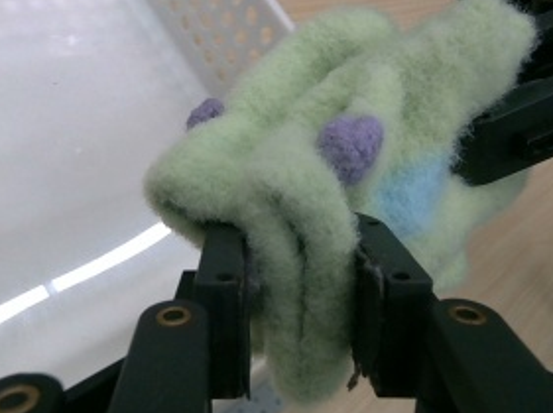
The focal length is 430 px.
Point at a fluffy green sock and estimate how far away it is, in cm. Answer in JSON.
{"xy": [327, 144], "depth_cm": 8.5}
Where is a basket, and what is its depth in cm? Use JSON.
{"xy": [26, 85], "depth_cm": 23.9}
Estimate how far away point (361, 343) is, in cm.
8.2
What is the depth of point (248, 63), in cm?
24.7
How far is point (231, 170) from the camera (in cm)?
8.9
